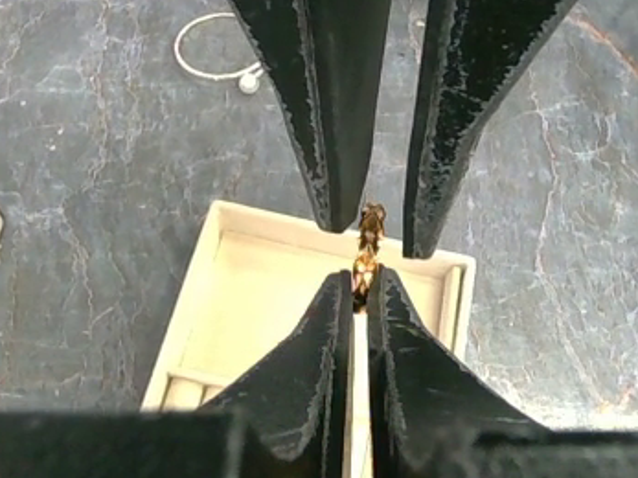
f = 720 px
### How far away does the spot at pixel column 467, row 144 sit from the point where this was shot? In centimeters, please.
10.1

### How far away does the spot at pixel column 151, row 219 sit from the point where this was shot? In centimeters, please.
38.2

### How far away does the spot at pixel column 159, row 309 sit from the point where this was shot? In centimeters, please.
36.2

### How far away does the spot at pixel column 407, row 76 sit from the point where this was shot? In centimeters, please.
43.0

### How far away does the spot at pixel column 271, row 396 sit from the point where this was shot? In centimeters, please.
8.6

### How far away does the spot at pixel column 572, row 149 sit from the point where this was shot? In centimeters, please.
41.4

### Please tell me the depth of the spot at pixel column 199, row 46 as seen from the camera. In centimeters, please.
43.0

